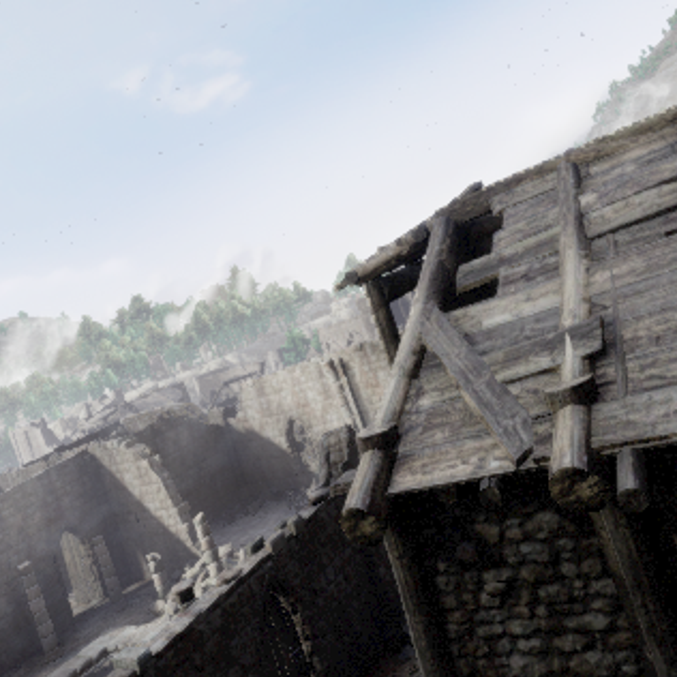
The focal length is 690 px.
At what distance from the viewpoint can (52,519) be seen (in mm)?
34775

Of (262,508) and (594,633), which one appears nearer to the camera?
(594,633)

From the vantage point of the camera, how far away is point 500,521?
8.31 meters

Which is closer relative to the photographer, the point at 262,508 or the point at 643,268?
the point at 643,268

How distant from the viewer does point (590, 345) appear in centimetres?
787

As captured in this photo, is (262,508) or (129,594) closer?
(129,594)

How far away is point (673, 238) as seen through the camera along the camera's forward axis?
8502mm

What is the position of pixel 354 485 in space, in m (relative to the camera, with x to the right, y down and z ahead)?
(0.18, 1.65, 8.48)

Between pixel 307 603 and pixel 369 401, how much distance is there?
20.2 metres

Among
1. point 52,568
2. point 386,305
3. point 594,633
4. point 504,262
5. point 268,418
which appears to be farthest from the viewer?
point 268,418

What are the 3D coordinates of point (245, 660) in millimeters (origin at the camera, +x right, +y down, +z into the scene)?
(-2125, 7035, 16868)

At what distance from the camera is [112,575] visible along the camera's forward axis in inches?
1309

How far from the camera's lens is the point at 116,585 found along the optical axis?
33.3 m

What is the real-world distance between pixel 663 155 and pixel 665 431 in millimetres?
5188

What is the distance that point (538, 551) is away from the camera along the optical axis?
8147 mm

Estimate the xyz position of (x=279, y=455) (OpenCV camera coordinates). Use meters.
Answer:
(-3.60, 6.69, 43.02)

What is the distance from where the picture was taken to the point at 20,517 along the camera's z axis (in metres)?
33.5

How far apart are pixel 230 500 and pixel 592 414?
38901 millimetres

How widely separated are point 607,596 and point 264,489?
118ft

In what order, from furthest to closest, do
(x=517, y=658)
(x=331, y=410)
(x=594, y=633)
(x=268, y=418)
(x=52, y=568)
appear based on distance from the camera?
(x=268, y=418), (x=331, y=410), (x=52, y=568), (x=517, y=658), (x=594, y=633)

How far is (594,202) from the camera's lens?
10.0 m

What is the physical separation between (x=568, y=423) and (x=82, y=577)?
34.5 m

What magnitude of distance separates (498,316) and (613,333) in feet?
6.01
